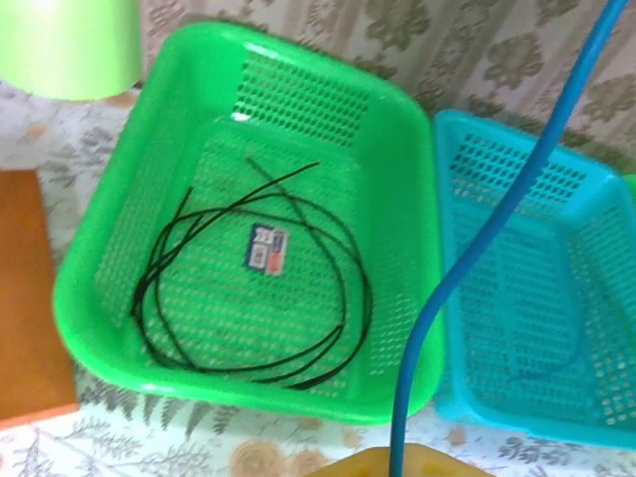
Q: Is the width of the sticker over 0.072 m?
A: No.
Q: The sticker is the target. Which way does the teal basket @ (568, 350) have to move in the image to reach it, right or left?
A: Left.
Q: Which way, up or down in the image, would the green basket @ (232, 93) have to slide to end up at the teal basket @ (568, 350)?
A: Down.
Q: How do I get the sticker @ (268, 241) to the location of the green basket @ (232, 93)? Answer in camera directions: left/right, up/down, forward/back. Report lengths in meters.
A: Left 0.048 m, up 0.160 m and forward 0.042 m.
